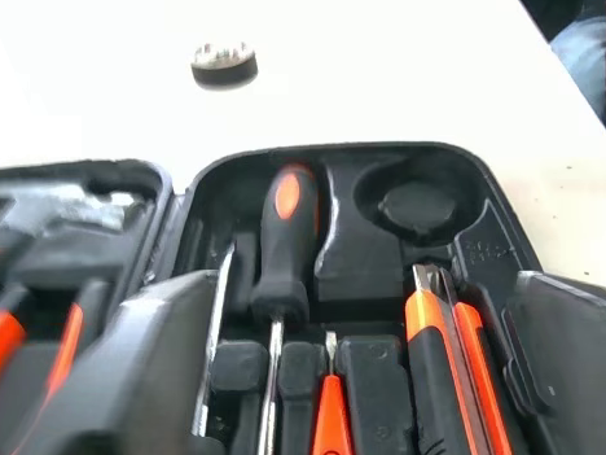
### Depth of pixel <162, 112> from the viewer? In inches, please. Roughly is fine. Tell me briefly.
The camera is separated from pixel <162, 112> by 14 in.

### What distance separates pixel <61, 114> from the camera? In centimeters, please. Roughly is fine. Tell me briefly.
Seen from the camera, pixel <61, 114> lies at a depth of 37 cm.

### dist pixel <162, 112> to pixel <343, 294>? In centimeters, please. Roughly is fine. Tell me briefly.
Straight-line distance, pixel <162, 112> to pixel <343, 294>: 22 cm.

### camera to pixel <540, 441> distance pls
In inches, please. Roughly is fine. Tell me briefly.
From where the picture was taken, pixel <540, 441> is about 6 in away.

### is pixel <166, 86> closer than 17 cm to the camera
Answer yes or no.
no

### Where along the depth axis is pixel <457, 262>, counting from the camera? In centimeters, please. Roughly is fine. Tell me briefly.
Pixel <457, 262> is at a depth of 20 cm.

